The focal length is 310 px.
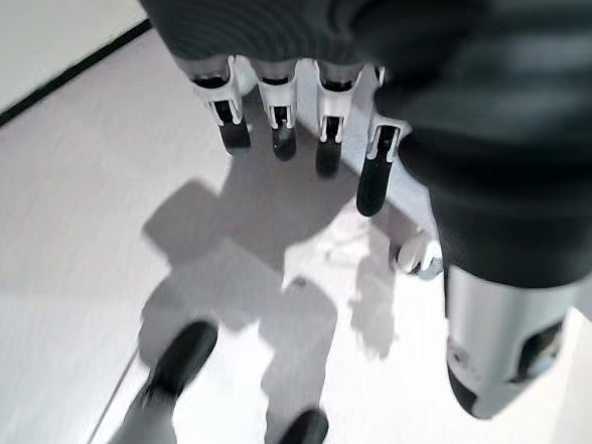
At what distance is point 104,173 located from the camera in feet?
1.965

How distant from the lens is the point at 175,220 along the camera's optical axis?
60.8 cm

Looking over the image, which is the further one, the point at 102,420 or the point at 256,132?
the point at 256,132

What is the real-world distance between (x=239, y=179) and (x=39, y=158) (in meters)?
0.348

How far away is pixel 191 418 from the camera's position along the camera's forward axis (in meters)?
0.519

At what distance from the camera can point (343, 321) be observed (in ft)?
2.134

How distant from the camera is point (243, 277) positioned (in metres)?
0.616

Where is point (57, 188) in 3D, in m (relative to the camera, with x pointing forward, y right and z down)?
(0.569, -0.421, -0.058)

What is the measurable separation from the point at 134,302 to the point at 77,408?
6.79 inches

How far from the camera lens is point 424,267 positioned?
2.040 feet

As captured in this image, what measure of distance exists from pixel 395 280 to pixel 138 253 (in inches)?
21.42

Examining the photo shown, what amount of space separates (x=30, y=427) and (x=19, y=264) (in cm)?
25.0

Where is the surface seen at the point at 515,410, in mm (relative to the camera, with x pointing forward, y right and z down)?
(719, 529, 453)

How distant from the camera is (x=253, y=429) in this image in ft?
1.782

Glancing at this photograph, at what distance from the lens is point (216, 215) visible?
0.633m

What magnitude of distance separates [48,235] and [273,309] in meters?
0.412

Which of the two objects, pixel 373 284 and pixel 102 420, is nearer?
pixel 102 420

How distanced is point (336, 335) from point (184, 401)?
0.307m

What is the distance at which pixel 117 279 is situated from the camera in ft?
1.817

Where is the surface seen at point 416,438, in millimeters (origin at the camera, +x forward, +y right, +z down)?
(628, 253, 454)
